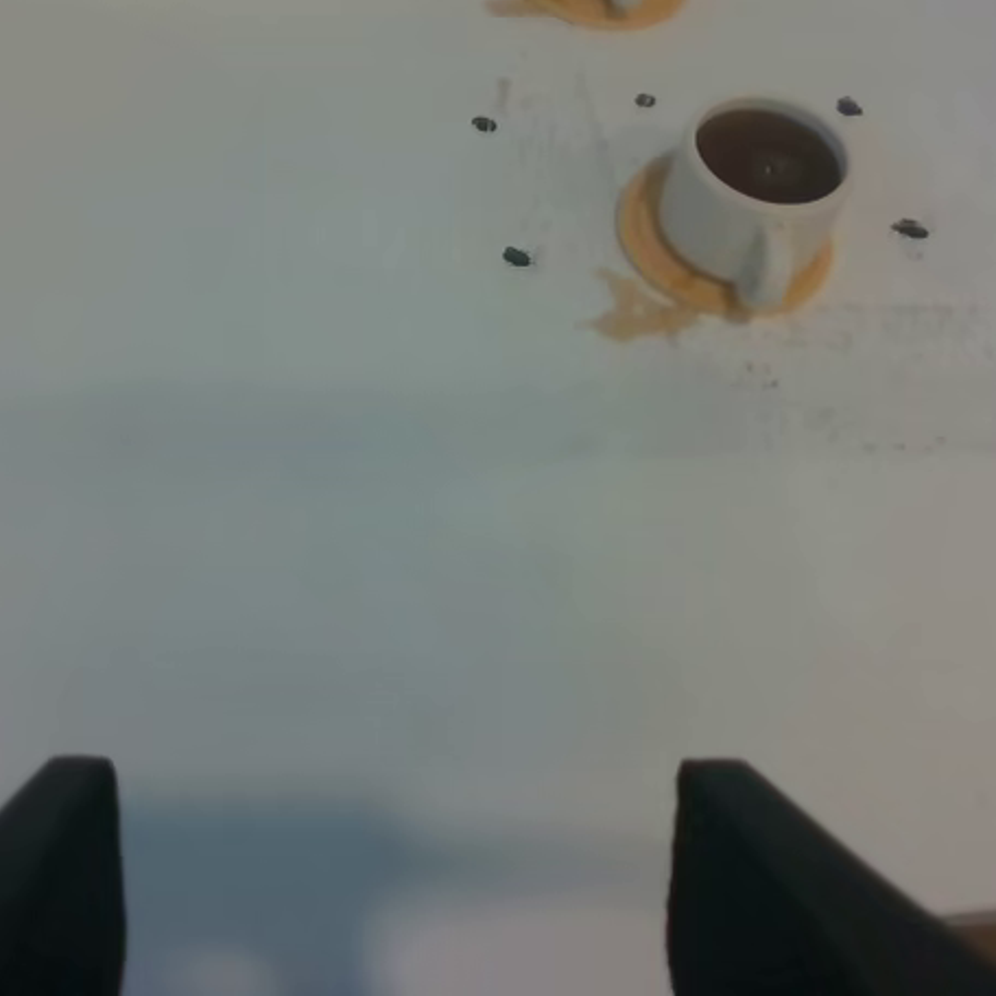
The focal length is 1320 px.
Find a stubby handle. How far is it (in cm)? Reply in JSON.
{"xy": [767, 274], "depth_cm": 42.0}
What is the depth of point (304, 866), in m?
0.331
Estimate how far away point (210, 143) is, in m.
0.465
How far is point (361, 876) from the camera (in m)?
0.331
